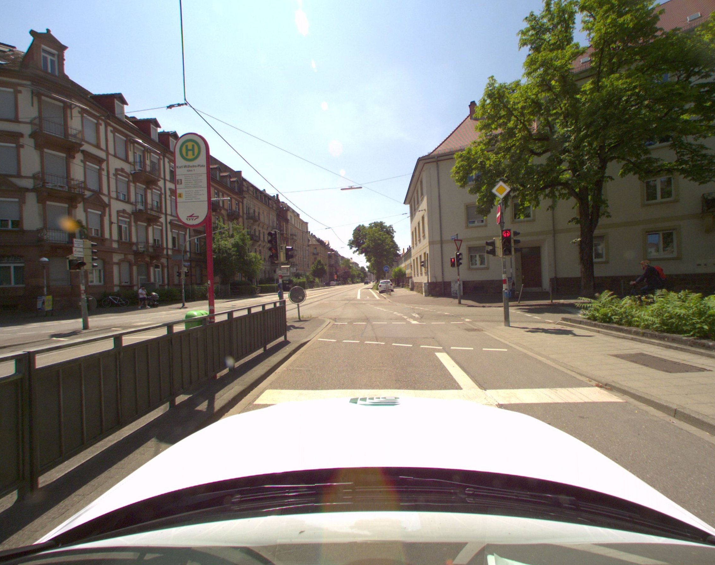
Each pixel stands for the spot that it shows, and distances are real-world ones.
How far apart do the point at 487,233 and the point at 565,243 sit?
4.79 m

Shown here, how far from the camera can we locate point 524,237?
2010 centimetres

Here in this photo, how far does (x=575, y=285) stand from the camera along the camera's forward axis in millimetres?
18588

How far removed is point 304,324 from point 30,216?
2365 centimetres

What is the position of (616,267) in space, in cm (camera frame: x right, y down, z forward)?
(1520, -87, 1735)

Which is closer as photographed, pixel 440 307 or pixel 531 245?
pixel 440 307

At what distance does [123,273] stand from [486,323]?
30.6m

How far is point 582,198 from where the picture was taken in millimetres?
15129

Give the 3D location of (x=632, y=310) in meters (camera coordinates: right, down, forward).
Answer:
(6.89, 0.69, 7.39)

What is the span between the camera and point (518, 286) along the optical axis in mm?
20570

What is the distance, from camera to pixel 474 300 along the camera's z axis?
1868cm

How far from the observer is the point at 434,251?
902 inches

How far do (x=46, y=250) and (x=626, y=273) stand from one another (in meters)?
36.6

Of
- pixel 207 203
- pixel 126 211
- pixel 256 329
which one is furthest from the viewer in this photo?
pixel 126 211

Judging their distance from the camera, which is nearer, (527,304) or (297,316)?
(297,316)

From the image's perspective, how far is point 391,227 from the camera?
207 ft

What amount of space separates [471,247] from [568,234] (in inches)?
232

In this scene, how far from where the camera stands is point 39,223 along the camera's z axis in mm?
21849

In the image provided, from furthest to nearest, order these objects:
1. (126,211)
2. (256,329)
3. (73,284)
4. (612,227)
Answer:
(126,211) → (73,284) → (612,227) → (256,329)

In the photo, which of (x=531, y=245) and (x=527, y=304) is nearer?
(x=527, y=304)

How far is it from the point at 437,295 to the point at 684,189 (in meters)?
14.6

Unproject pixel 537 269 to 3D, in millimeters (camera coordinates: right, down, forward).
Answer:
(12294, -833, 20422)

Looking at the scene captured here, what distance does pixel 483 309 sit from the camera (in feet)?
45.9
